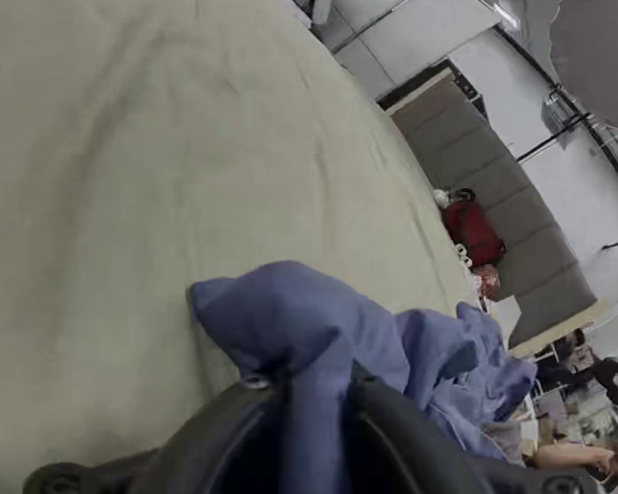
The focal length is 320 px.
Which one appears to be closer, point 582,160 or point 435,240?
point 435,240

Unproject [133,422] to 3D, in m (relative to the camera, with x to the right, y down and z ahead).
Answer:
(-0.051, 0.052, 0.077)

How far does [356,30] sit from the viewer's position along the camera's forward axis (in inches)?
118.42

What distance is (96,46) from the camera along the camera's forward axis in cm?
12.8

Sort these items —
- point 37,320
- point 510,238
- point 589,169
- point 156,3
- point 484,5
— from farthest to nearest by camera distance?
point 589,169 → point 484,5 → point 510,238 → point 156,3 → point 37,320

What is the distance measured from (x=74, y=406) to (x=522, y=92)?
802.2cm

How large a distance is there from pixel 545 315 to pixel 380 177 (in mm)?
827

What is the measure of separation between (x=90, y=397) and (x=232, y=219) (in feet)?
0.36

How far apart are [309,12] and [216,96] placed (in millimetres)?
2662

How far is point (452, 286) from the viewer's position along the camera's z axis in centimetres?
58.4

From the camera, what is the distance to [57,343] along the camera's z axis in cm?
7.0

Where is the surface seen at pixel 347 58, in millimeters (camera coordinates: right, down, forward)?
(406, -2000, 3036)

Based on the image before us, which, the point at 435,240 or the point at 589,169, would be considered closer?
the point at 435,240

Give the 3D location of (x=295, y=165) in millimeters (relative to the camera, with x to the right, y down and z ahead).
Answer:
(-11, -68, 263)

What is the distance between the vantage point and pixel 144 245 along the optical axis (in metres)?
0.11

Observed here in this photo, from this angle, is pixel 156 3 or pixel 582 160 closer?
pixel 156 3

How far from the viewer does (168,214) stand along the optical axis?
0.424 ft

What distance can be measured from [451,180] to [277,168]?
1108 mm

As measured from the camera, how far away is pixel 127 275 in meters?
0.10

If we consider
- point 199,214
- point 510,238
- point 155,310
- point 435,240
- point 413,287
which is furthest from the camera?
point 510,238

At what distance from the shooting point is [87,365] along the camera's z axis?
0.07 m

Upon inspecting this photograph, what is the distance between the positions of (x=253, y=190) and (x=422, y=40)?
10.432 ft

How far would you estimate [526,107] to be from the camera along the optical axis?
5490 millimetres
